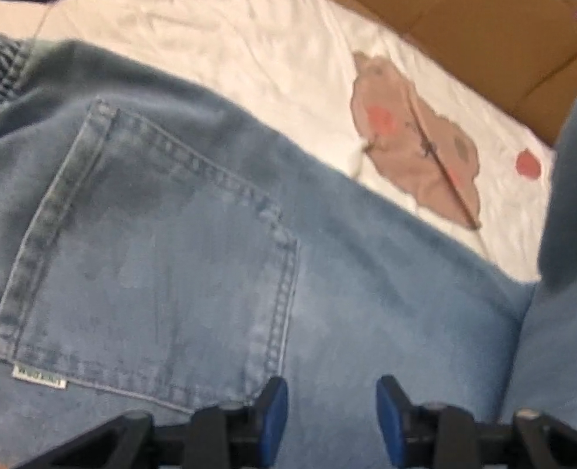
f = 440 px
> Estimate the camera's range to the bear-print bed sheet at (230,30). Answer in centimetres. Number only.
37.9
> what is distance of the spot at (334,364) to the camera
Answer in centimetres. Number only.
25.4
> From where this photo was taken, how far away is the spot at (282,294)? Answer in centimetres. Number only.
25.7
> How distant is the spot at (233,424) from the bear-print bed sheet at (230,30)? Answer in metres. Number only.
0.372
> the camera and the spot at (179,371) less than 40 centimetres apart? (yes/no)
Yes.
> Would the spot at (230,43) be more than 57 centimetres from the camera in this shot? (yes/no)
No.
